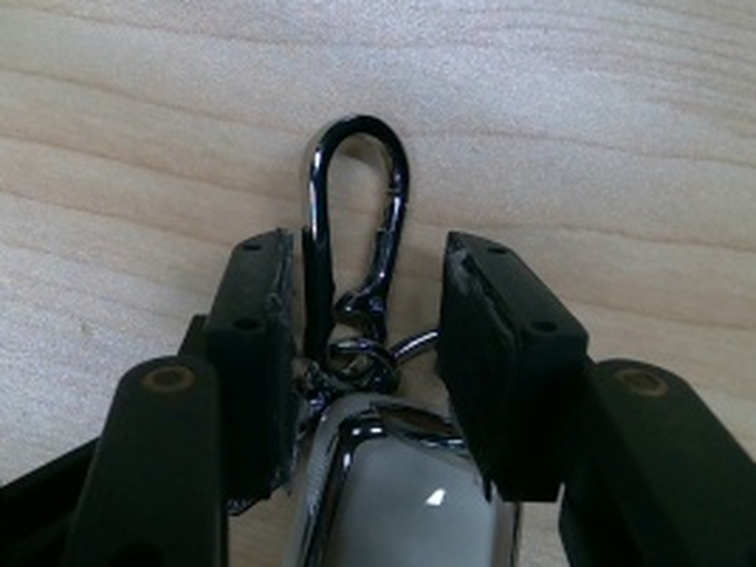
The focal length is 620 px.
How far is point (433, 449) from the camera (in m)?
0.089
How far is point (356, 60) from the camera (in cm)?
10.9
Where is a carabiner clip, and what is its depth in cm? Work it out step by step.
Pixel: (362, 308)
Endpoints: (345, 321), (364, 116)
Size in pixels = √((364 − 345)² + (321 − 116)²) = 206 px
Physical size ≈ 3.6 cm
Distance from the camera = focal length × physical size / size in pixels = 620 × 3.6 / 206 = 10.8 cm
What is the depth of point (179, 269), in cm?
10.9
